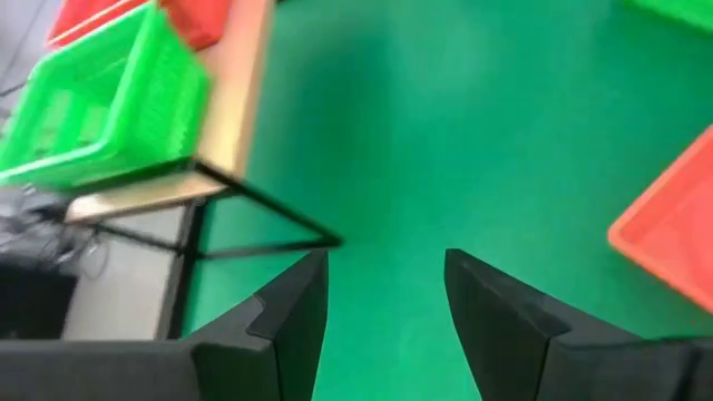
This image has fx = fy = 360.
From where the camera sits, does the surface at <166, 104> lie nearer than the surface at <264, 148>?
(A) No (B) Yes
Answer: (B)
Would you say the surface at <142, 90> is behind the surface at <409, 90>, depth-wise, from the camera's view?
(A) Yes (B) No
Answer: (B)
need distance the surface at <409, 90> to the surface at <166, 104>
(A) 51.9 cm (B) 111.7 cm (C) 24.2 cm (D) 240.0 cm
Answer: (C)
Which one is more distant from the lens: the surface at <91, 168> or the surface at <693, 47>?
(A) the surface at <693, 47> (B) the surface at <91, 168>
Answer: (A)
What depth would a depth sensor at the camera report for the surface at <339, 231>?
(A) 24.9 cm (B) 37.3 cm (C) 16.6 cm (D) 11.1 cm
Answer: (B)
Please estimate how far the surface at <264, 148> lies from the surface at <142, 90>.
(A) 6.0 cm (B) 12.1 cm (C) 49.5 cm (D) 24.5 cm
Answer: (D)
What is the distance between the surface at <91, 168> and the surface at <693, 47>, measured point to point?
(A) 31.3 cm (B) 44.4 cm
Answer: (B)
